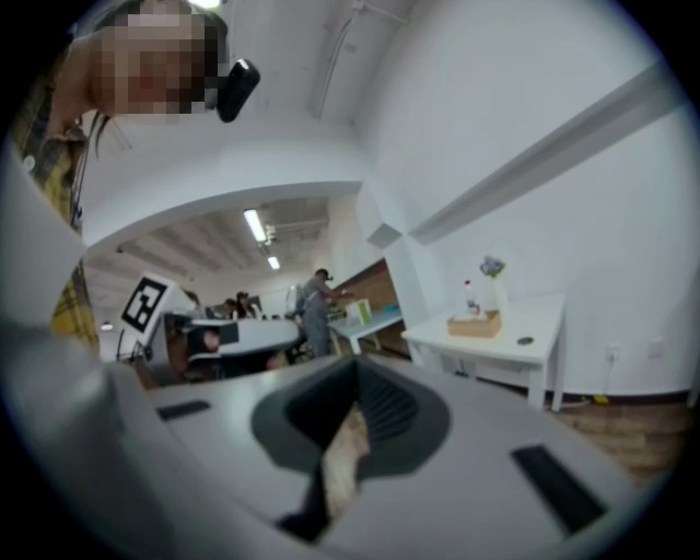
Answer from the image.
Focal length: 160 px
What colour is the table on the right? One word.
White
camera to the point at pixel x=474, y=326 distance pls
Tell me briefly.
Looks like 60 cm.
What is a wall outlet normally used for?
Supplying electrical power
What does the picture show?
A fisheye view from a gripper shows a bright indoor workspace with tables, people in the background and a person with a blurred face close by.
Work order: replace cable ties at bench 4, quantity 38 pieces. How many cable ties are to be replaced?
The work order lists 38 pieces.
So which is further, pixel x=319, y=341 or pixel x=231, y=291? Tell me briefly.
Looks like pixel x=231, y=291.
